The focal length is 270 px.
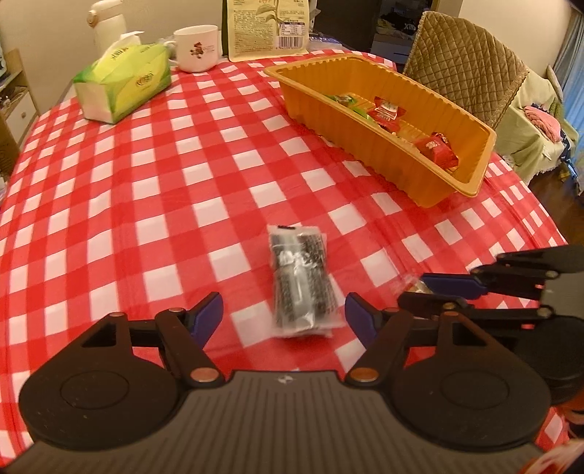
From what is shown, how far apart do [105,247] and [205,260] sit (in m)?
0.099

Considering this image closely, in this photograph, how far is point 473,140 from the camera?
314mm

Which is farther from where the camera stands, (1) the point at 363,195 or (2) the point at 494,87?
(2) the point at 494,87

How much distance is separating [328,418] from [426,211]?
26.9 cm

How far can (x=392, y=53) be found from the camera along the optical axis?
9.066 ft

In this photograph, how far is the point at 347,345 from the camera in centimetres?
18.0

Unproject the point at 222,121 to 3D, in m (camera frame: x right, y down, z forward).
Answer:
(-0.081, -0.142, 0.329)

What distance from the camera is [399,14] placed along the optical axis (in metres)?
2.657

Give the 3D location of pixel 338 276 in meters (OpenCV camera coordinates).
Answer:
(0.043, 0.037, 0.213)

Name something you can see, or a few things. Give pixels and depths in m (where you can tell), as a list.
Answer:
- white mug (197, 47): 0.385 m
- quilted chair (464, 69): 0.644 m
- orange tray (369, 145): 0.266 m
- black-and-clear snack packet (300, 284)
- green tissue box (123, 87): 0.297 m
- standing paper bag (268, 27): 0.454 m

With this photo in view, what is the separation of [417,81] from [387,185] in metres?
0.832

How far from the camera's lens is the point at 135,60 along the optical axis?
300 mm

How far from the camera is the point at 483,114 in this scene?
650 mm

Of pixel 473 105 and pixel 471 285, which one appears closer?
pixel 471 285

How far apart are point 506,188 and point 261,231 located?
0.382 metres

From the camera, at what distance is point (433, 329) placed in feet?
0.269

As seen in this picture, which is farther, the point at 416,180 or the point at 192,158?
the point at 192,158

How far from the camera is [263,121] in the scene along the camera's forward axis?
334mm
